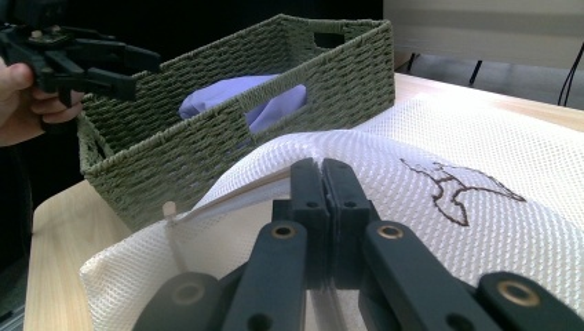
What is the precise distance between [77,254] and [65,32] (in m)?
0.250

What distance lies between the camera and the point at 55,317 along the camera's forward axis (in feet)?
0.951

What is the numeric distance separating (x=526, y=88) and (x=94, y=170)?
1.820 meters

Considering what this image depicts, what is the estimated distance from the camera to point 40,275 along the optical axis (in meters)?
0.342

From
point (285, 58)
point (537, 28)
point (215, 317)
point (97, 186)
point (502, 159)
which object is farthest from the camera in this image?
point (537, 28)

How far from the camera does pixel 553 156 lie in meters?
0.281

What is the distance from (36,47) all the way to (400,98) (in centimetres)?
43.4

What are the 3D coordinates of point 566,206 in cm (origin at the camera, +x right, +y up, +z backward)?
(22.4, -3.3, -24.2)

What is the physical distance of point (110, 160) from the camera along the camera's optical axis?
25.3 centimetres

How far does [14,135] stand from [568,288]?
48.8 centimetres

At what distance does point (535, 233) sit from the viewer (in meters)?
0.167

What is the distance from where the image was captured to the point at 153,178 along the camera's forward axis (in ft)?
0.921

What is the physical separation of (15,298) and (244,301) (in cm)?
156.8

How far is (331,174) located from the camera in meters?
0.101

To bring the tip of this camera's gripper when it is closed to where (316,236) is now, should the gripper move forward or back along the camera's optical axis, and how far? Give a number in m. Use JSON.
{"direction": "back", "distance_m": 0.033}

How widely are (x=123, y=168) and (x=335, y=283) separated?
243mm

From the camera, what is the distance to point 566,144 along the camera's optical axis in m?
0.286

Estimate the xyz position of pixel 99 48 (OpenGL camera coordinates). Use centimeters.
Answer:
(-21.6, 13.1, -33.5)

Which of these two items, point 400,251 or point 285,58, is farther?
point 285,58

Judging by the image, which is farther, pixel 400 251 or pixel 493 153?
pixel 493 153

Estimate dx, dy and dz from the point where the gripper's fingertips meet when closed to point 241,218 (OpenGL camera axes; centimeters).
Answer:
(-3.6, -2.3, -5.3)

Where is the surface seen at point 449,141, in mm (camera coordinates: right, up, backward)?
(179, 27, -337)

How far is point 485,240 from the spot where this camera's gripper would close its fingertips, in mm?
115

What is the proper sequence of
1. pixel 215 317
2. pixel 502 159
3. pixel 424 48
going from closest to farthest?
pixel 215 317 → pixel 502 159 → pixel 424 48

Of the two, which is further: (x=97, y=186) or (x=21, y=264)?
(x=21, y=264)

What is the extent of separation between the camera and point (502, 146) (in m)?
0.308

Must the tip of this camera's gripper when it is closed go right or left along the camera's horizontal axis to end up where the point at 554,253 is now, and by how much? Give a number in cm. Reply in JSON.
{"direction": "right", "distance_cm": 13.3}
